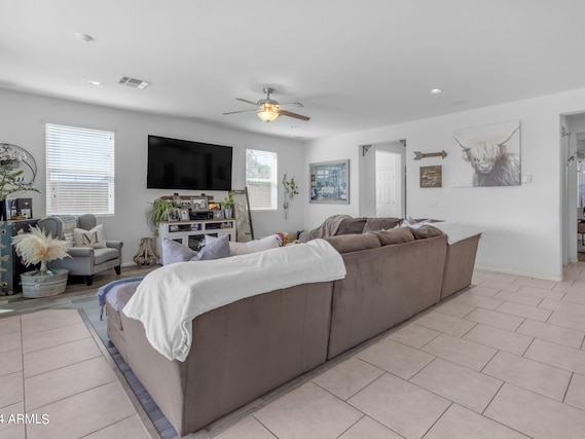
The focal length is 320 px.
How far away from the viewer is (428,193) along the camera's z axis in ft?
18.8

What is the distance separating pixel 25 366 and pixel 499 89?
5697 mm

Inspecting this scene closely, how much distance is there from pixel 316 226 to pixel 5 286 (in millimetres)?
5614

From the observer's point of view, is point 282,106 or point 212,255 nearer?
point 212,255

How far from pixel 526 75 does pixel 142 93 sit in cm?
488

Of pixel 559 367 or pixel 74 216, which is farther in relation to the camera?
pixel 74 216

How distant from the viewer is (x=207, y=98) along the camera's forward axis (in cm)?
467

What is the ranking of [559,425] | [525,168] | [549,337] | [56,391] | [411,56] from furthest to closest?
[525,168] → [411,56] → [549,337] → [56,391] → [559,425]

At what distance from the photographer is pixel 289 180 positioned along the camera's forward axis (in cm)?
790

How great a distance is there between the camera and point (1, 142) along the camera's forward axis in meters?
4.47

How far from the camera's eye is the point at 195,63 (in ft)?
11.4

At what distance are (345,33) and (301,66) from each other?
791 millimetres

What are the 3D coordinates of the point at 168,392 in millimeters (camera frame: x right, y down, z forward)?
(-611, 852, 1614)

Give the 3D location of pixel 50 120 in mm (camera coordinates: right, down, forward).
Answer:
(-3484, -1428, 4797)

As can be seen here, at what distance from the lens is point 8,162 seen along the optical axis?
4.43 meters

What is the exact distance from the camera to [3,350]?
2563mm

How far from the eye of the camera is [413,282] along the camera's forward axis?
2.96 metres

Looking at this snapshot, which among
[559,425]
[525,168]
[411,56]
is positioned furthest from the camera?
[525,168]

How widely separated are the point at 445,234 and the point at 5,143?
5.74 metres

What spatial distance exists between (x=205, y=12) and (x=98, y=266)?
3.48 metres

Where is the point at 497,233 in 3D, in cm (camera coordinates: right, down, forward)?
(321, 23, 492)

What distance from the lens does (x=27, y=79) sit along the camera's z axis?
4036 mm
